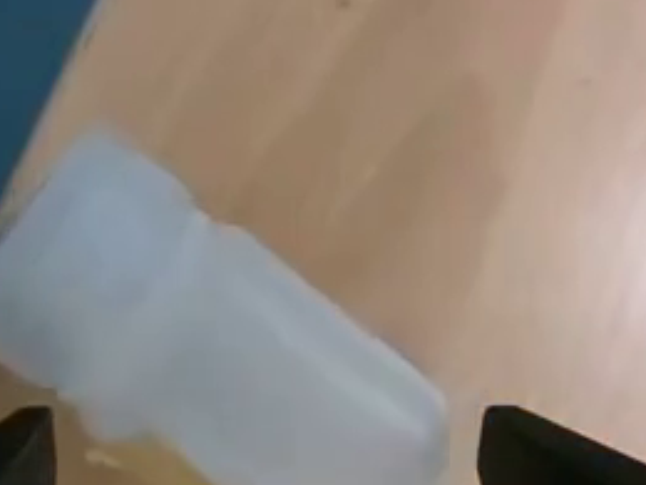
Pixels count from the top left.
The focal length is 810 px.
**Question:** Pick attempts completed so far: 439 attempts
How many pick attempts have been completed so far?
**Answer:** 439 attempts

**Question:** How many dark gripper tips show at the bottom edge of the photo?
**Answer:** Two dark gripper tips show at the bottom edge.

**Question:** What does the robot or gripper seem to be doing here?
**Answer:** It seems to be moving in to pick up the pale object lying on the wooden surface, though a still photo can't confirm it.

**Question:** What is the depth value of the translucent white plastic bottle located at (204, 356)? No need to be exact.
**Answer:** 0.10 metres

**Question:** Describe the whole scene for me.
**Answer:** A blurry, pale, translucent object shaped like a bottle or container lies at an angle on a light wooden surface. Dark gripper tips poke in at the bottom left and bottom right, and a patch of dark blue fills the top left corner. Light reflects off the wood on the right side.

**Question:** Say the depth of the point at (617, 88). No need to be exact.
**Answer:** 0.18 metres

